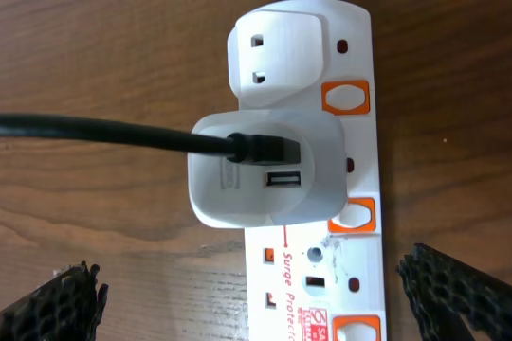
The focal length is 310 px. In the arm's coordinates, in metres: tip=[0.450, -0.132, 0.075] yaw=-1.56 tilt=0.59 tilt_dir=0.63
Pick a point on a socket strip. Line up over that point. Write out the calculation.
Socket strip: pixel (300, 42)
Going straight down, the gripper lands at: (282, 246)
Offset right in the image ≈ 0.010 m
Offset up in the image ≈ 0.096 m
Image right, in the arm's axes = (cos(yaw), sin(yaw)) = (cos(-1.56), sin(-1.56)) = (0.011, -1.000)
Image up, in the arm's axes = (-sin(yaw), cos(yaw)) = (1.000, 0.011)
Move = offset right · image right + offset up · image up = 0.010 · (0.011, -1.000) + 0.096 · (1.000, 0.011) = (0.096, -0.009) m
New position = tip + move = (0.450, -0.132) + (0.096, -0.009) = (0.546, -0.141) m
Distance to move = √(0.096² + (-0.009)²) = 0.096 m
Lined up to begin with (within 0.02 m)? 0.096 ≥ 0.02, so no
